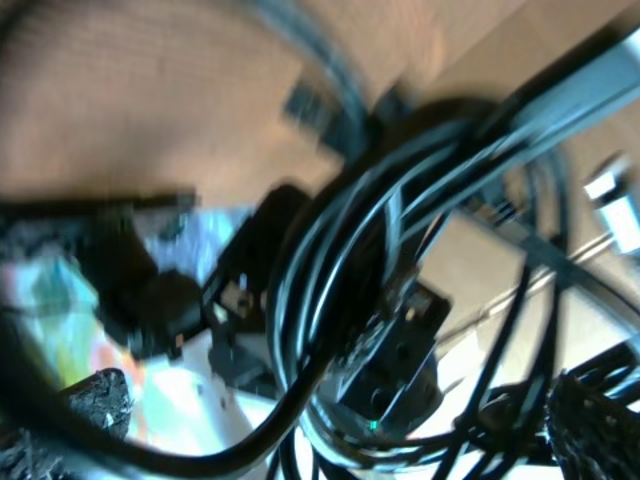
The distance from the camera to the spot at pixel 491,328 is 86.7 centimetres.
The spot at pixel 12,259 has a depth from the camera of 38.3 centimetres.
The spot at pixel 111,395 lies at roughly 9.0 centimetres from the camera.
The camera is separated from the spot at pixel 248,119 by 50.1 centimetres.
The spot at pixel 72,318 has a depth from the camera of 133.0 centimetres.
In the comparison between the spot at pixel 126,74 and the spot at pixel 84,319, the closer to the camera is the spot at pixel 126,74.
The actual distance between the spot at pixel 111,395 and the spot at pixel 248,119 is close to 44.6 centimetres.
